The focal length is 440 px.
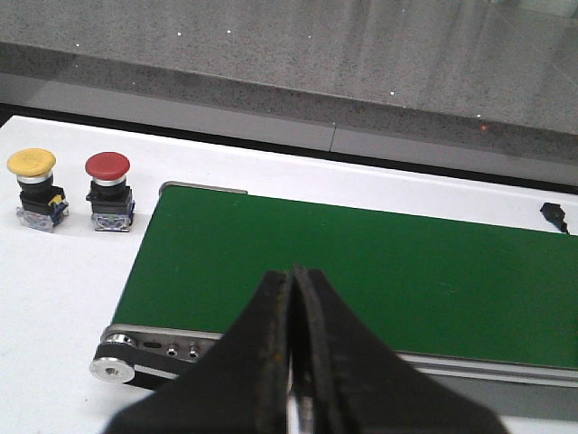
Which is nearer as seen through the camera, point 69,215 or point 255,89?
point 69,215

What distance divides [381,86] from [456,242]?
0.260 metres

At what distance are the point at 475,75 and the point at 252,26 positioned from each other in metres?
0.344

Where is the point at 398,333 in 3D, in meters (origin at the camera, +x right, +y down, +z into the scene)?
(0.079, 0.098, 0.321)

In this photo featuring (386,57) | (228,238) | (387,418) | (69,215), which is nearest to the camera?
(387,418)

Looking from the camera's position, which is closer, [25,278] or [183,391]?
[183,391]

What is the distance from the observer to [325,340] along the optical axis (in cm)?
7.9

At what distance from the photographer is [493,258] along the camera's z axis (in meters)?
0.397

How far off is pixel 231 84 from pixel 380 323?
1.118 feet

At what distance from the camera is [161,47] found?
0.571m

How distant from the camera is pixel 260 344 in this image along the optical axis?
0.256ft

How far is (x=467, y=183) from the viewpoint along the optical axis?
611 mm

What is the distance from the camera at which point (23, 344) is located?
0.344 metres

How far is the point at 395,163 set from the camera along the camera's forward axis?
0.613m

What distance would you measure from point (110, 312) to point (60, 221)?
128mm

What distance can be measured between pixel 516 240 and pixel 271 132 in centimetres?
31.8

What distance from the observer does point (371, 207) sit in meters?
0.539

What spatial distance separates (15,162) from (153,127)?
21.6cm

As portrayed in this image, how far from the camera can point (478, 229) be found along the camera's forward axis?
42.6 centimetres

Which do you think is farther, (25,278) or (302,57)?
(302,57)

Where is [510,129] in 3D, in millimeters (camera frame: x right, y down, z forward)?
(278, -85, 563)

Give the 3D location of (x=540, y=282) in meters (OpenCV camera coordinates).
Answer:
(0.215, 0.073, 0.383)

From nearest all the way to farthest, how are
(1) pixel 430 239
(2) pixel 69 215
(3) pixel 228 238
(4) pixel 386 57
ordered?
(3) pixel 228 238
(1) pixel 430 239
(2) pixel 69 215
(4) pixel 386 57
